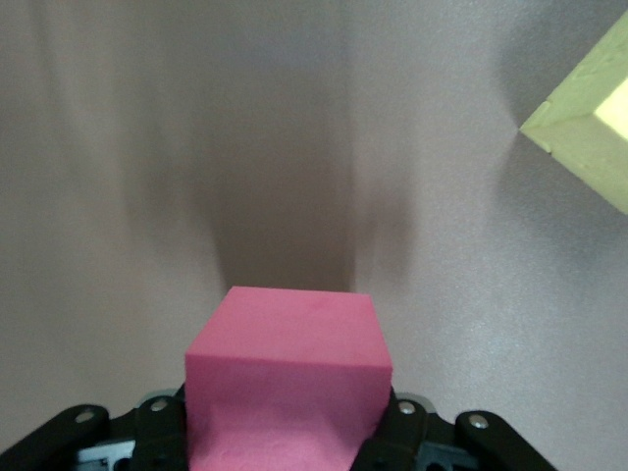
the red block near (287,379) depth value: 11 centimetres
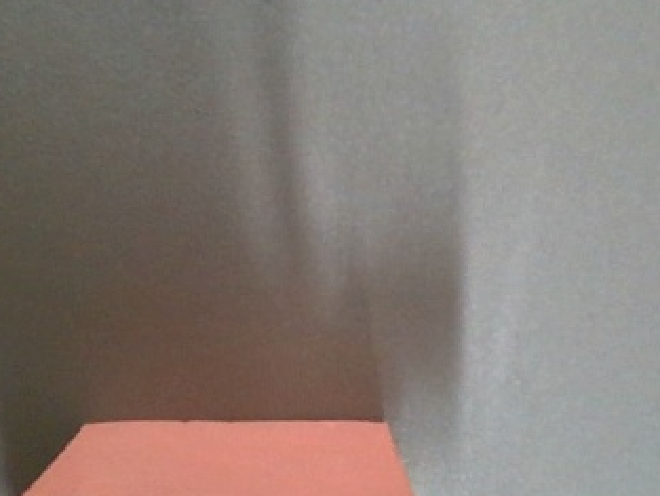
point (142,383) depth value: 16 centimetres
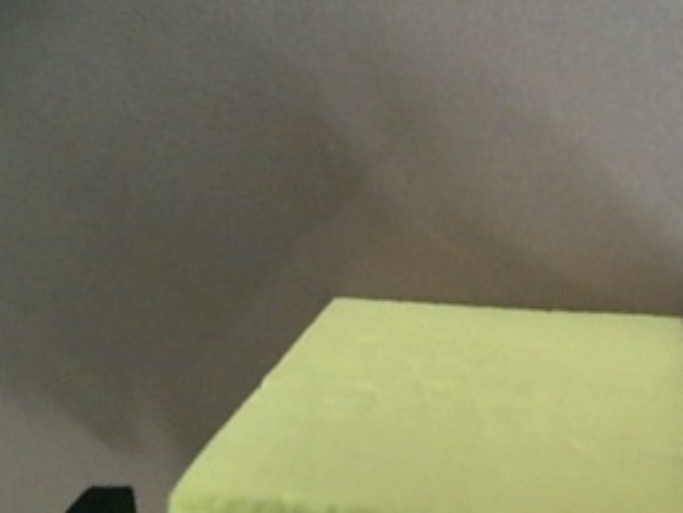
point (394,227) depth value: 16 centimetres
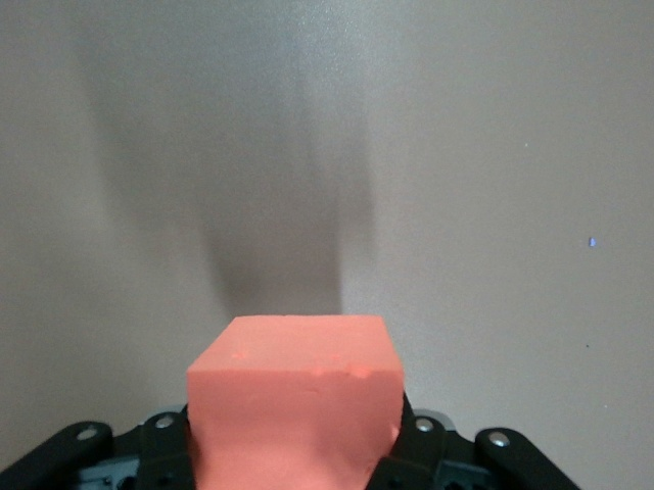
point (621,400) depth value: 25 centimetres
